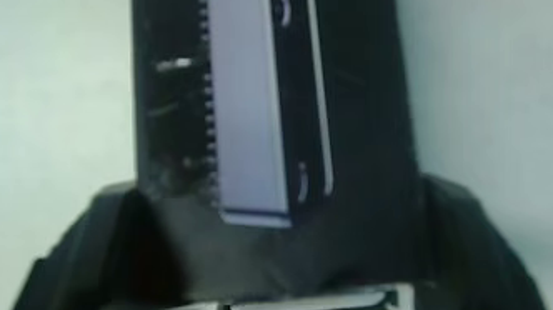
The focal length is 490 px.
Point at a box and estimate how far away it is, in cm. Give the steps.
Pixel: (280, 170)
Edge pixels: (135, 65), (399, 53)
Apparent size = sqrt((399 - 135)**2 + (65 - 53)**2) = 264 px
True size ~ 5.7 cm
Depth = focal length * true size / apparent size = 490 * 5.7 / 264 = 10.6 cm
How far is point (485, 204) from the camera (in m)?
0.146
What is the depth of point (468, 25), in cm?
14.3
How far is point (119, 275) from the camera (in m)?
0.089
